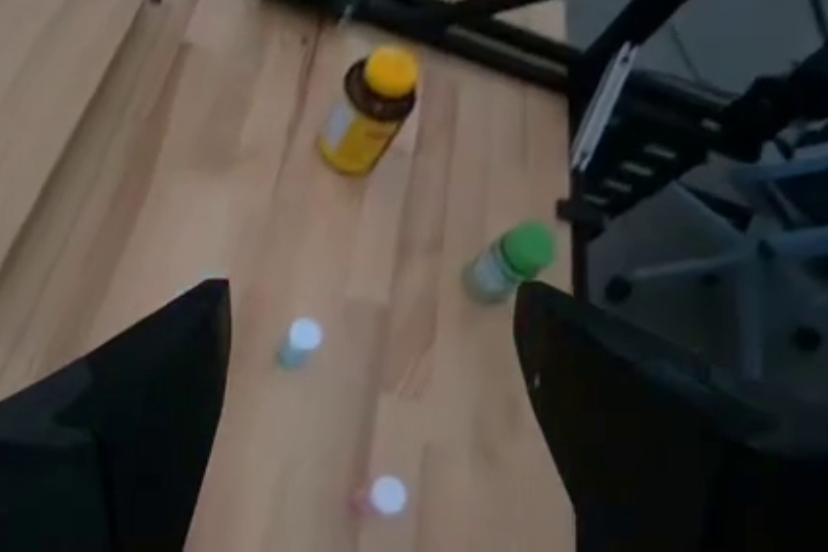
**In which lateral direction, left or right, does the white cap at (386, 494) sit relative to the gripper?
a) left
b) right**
b

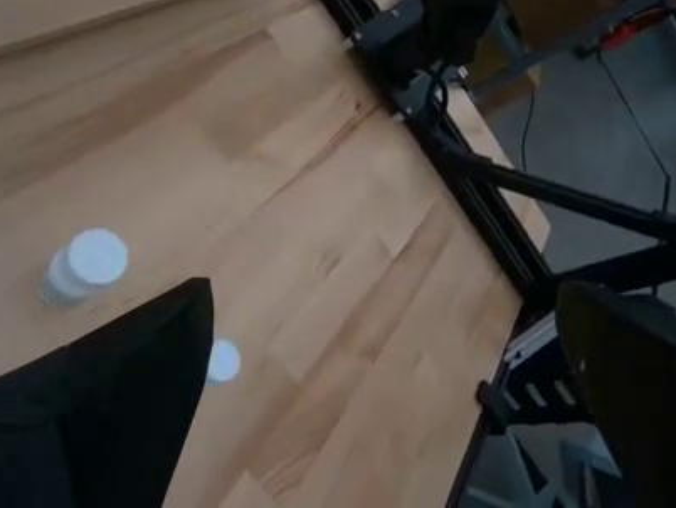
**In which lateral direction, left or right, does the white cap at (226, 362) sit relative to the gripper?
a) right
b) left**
b

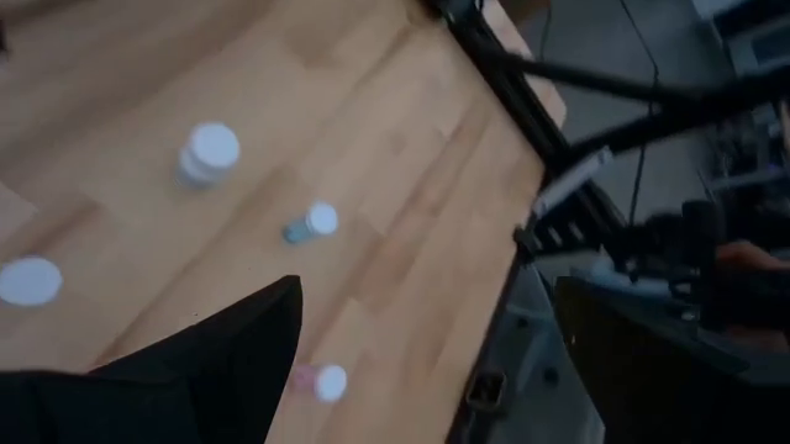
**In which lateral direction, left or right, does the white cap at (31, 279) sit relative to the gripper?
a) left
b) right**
a

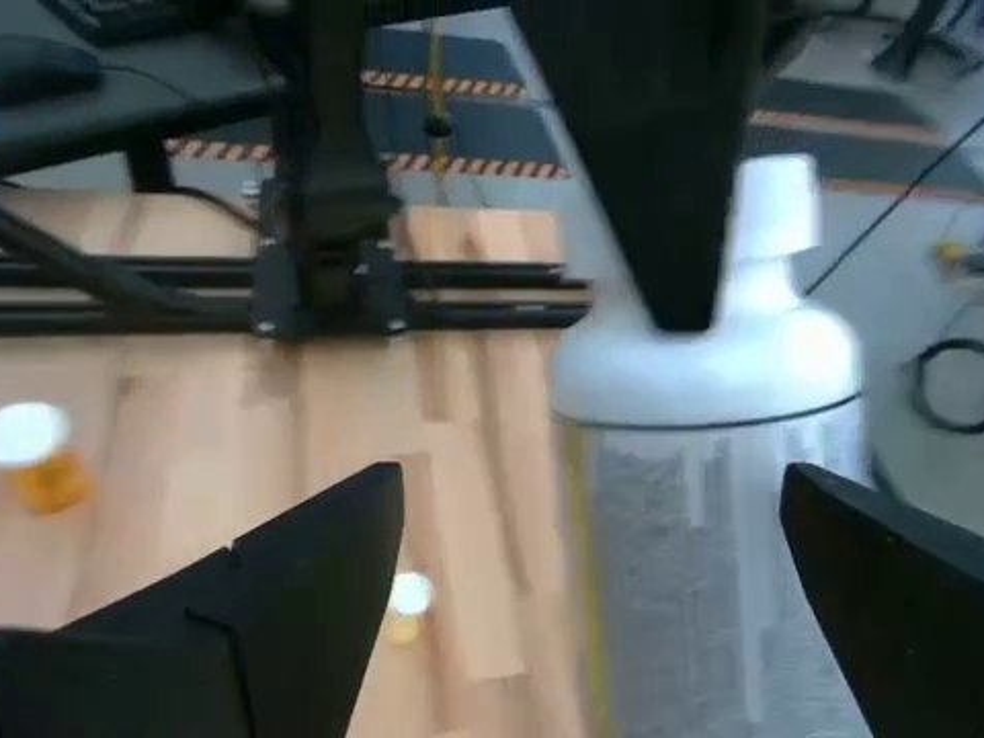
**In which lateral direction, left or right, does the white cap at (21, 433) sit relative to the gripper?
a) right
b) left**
b

